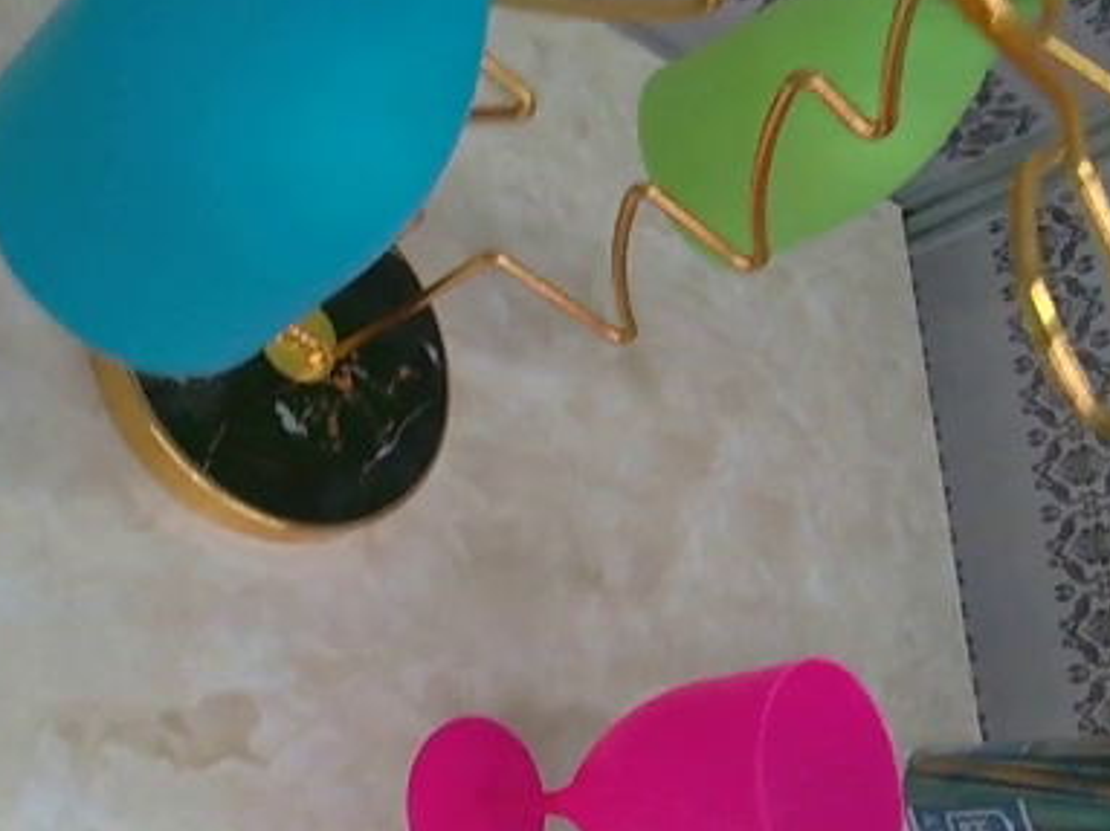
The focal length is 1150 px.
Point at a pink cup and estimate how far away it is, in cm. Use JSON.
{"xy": [743, 794], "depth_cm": 33.1}
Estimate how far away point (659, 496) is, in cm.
60.3
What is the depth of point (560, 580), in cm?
53.8
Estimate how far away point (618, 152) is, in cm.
65.0
